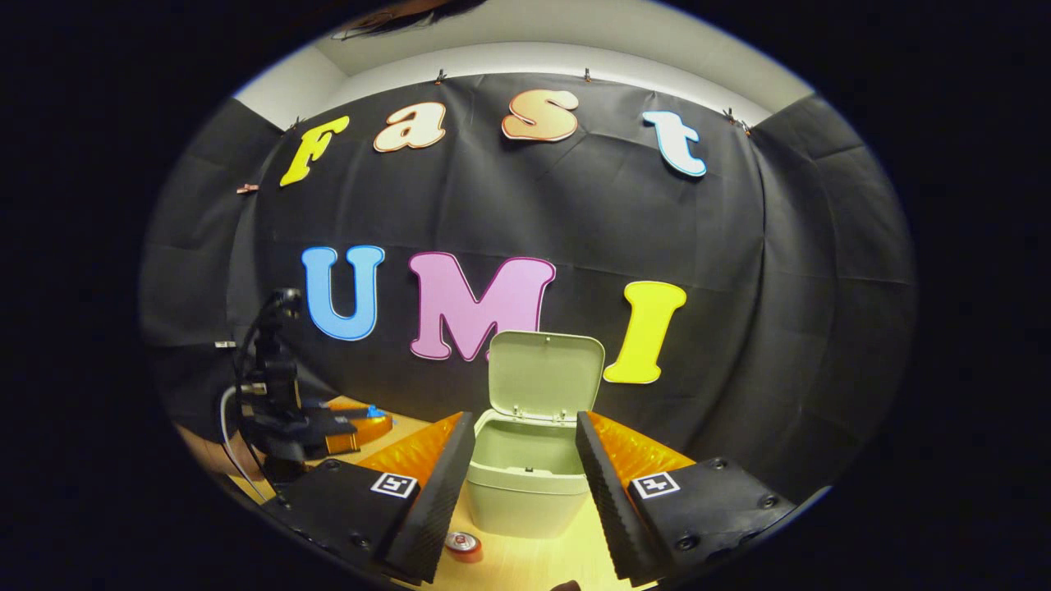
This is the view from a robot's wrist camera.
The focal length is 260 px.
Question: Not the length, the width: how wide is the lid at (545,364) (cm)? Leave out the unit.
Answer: 19.5

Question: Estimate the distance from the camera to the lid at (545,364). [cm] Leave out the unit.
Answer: 43.1

